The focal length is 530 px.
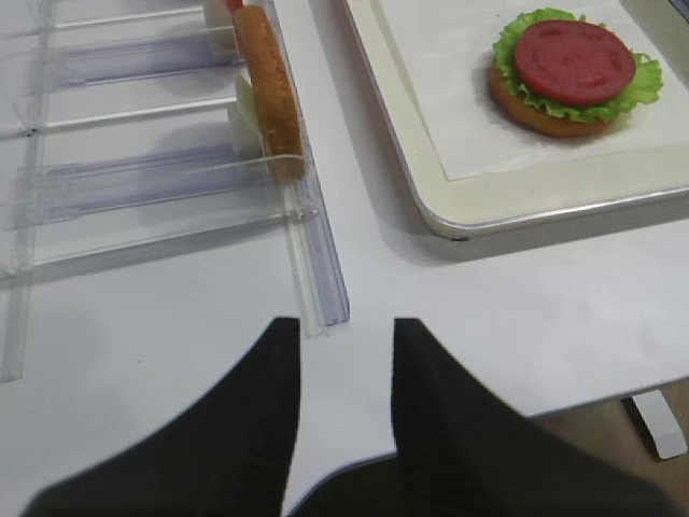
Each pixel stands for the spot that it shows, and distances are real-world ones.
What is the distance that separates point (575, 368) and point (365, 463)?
0.398 feet

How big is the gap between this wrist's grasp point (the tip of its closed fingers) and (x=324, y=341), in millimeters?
168

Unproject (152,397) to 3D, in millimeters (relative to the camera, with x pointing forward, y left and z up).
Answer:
(268, 98, -83)

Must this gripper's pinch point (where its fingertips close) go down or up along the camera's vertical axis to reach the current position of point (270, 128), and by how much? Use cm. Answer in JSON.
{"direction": "up", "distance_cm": 8.2}

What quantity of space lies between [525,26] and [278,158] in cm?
23.1

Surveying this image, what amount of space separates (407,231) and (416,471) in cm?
23.8

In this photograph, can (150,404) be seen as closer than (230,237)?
Yes

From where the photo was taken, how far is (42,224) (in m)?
0.32

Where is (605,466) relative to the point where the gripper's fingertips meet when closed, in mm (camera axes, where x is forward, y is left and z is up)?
(-59, -29, 1)

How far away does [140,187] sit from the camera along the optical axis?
339mm

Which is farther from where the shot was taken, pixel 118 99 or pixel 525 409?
pixel 118 99

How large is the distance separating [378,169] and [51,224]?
8.10 inches

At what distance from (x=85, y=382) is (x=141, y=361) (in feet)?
0.09

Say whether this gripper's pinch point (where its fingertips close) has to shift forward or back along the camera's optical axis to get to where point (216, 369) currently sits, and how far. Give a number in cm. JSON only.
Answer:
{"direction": "forward", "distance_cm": 15.6}

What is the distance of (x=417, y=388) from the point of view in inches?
3.57

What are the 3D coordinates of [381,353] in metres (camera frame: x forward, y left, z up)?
(0.283, -0.019, -0.064)

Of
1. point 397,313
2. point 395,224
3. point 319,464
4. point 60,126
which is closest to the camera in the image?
point 319,464

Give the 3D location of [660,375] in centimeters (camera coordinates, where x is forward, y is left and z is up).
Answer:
(28.0, -16.6, -7.4)

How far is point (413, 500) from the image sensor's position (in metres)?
0.10

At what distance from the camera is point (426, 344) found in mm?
103

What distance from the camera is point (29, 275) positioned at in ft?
1.00

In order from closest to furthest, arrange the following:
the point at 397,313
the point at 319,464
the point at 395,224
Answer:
the point at 319,464 → the point at 397,313 → the point at 395,224

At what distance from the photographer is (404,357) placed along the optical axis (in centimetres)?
10.1

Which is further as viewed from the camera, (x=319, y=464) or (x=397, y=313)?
(x=397, y=313)

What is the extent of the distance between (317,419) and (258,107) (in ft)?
0.52

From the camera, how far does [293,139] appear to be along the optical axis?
0.917 ft

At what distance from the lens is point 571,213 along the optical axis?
12.82 inches
